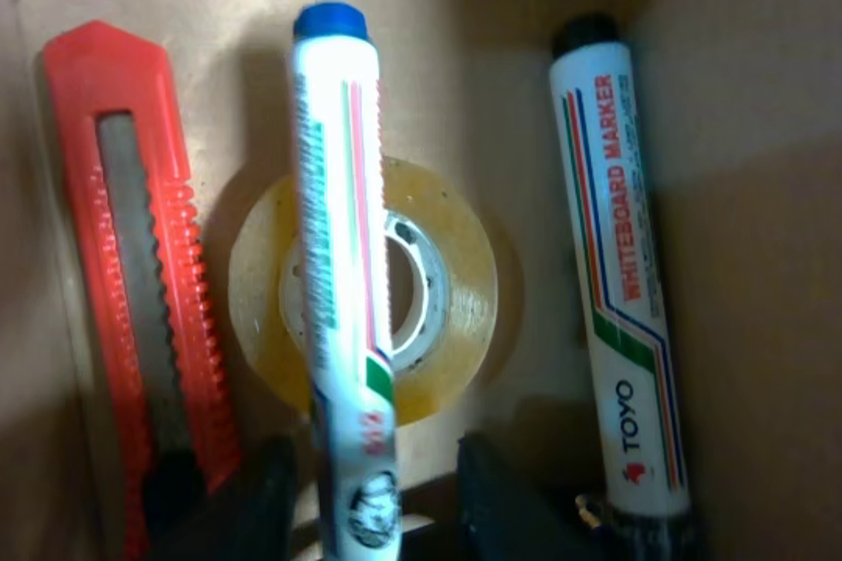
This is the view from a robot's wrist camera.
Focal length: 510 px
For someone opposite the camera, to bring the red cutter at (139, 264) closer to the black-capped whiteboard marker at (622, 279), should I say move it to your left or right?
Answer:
left
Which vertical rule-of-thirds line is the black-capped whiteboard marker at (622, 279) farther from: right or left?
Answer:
left
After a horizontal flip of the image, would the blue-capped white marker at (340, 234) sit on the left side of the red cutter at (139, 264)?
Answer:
yes
